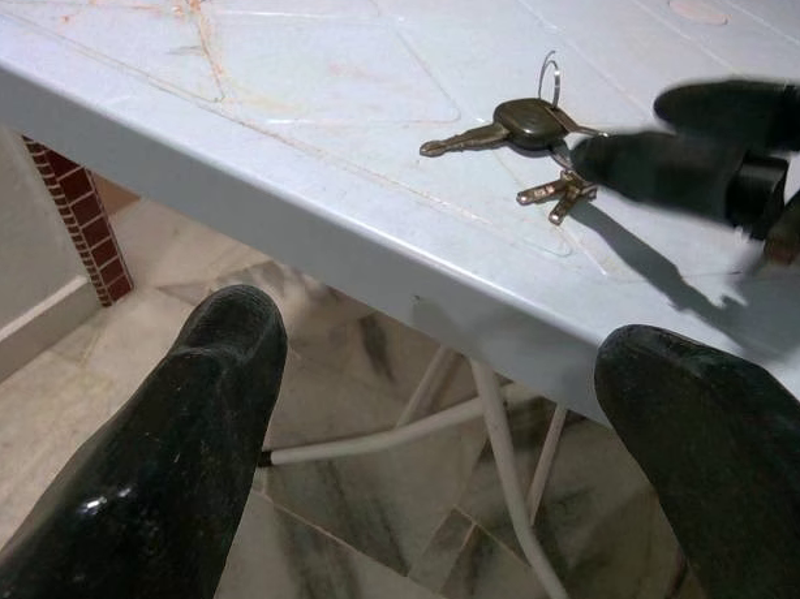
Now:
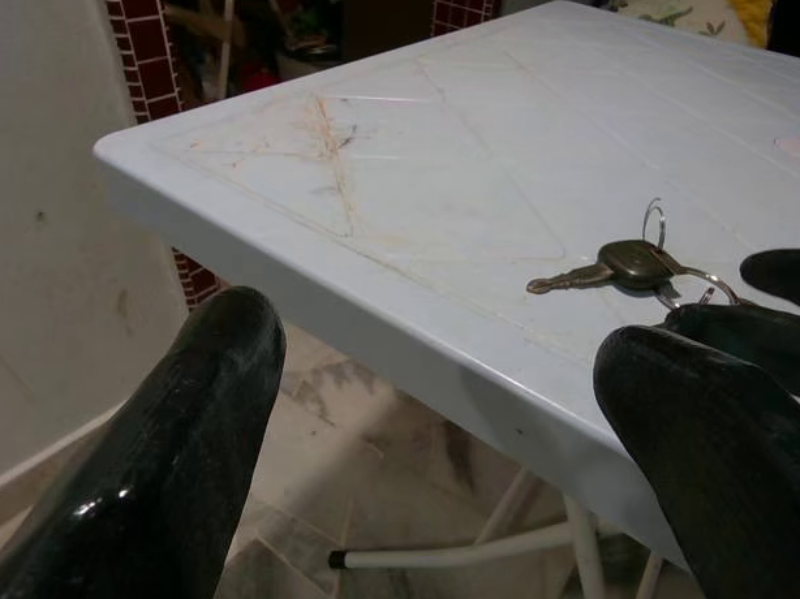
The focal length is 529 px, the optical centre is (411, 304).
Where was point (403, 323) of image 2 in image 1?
[286, 193]
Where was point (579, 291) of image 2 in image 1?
[474, 152]
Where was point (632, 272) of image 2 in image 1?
[528, 131]
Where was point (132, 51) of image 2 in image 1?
out of view
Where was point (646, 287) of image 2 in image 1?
[542, 146]
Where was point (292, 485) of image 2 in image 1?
hidden
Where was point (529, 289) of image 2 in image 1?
[423, 152]
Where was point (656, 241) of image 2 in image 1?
[551, 98]
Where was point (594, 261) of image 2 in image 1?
[490, 121]
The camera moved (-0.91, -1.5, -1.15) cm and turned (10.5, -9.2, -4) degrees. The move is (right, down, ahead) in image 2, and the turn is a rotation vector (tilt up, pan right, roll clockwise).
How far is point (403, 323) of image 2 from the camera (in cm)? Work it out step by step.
In image 1: (286, 193)
Lens distortion: small
Without the rotation = (286, 193) rotated by (-10.5, 9.2, 4) degrees = (379, 288)
Disparity in y = 288 − 323 = -35 px
Pixels from centre = 288 − 304 = -16 px
Depth = (focal length × move down − pixels from centre × move ahead) / disparity = (529 × (-1.5) − (-16) × (-1.15)) / (-35) = (-793.5 − 18.4) / (-35) = -811.9 / (-35) = 23.2 cm
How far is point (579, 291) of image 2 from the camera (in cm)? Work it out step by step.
In image 1: (474, 152)
Lens distortion: small
Without the rotation = (474, 152) rotated by (-10.5, 9.2, 4) degrees = (566, 257)
Disparity in y = 257 − 291 = -34 px
Pixels from centre = 257 − 304 = -47 px
Depth = (focal length × move down − pixels from centre × move ahead) / disparity = (529 × (-1.5) − (-47) × (-1.15)) / (-34) = (-793.5 − 54.05) / (-34) = -847.55 / (-34) = 24.9 cm
